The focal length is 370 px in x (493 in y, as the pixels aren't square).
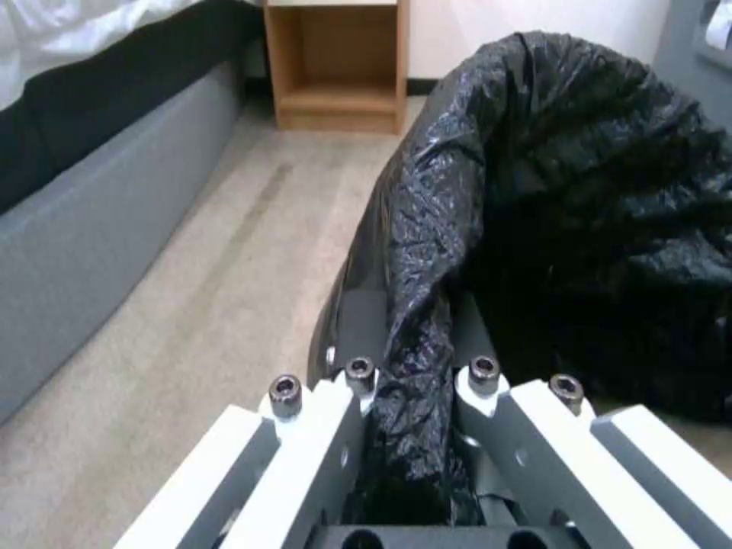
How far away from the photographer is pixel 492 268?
0.609 feet

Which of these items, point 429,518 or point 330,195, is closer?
point 429,518

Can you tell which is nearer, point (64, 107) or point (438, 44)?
point (64, 107)

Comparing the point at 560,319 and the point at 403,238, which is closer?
the point at 403,238

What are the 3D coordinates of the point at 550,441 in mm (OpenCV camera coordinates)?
(35, 23, 71)

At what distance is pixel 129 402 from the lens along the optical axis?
533 millimetres

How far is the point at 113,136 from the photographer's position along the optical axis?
2.189 feet

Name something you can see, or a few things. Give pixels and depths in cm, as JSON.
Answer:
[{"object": "black liner", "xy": [415, 305], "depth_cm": 9.8}]

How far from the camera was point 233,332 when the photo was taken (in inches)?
24.39

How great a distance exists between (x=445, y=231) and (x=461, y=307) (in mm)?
19

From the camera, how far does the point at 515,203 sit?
16.5 centimetres

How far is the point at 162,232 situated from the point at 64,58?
291 millimetres

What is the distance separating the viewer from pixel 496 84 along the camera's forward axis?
12.7 centimetres

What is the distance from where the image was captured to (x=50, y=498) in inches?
17.47

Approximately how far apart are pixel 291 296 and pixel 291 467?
62.0cm

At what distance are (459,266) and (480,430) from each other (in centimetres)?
3.4

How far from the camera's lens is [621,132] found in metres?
0.157

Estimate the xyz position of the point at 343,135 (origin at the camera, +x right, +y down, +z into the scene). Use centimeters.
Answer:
(-7.8, -33.6, 117.7)
